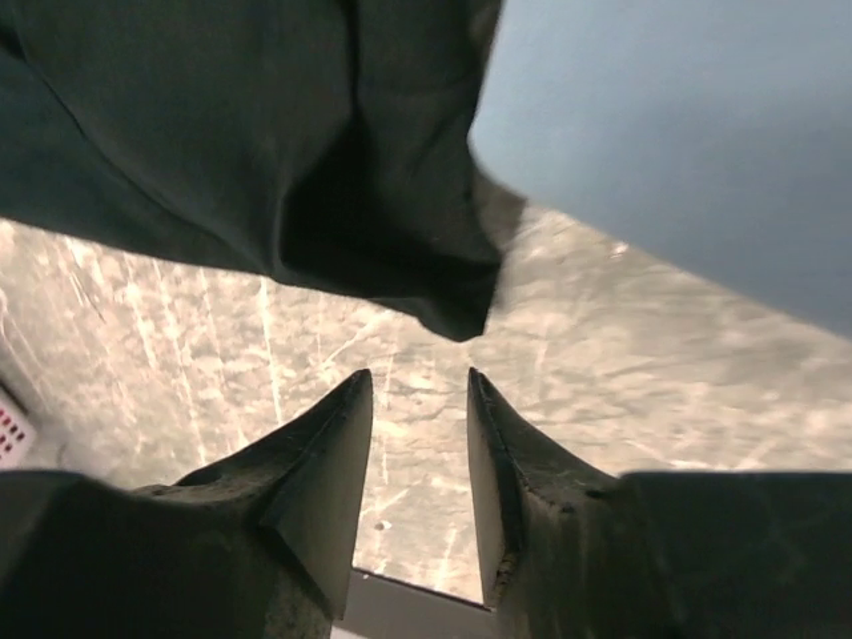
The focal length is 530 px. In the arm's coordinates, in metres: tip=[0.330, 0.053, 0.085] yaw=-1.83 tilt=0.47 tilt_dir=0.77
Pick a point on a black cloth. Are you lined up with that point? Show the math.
Black cloth: at (276, 139)
Spot straight below the gripper: (498, 264)
Error right in the image: about -0.092 m
Error up in the image: about 0.038 m
Image right, in the arm's axes = (cos(yaw), sin(yaw)) = (cos(-1.83), sin(-1.83)) = (-0.256, -0.967)
Image up, in the arm's axes = (-sin(yaw), cos(yaw)) = (0.967, -0.256)
Move = error right * image right + error up * image up = -0.092 * (-0.256, -0.967) + 0.038 * (0.967, -0.256) = (0.060, 0.079) m
New position = tip + move = (0.330, 0.053) + (0.060, 0.079) = (0.390, 0.132) m
Length of the move = sqrt(0.060^2 + 0.079^2) = 0.099 m
Lined up (within 0.02 m)? 0.099 >= 0.02, so no
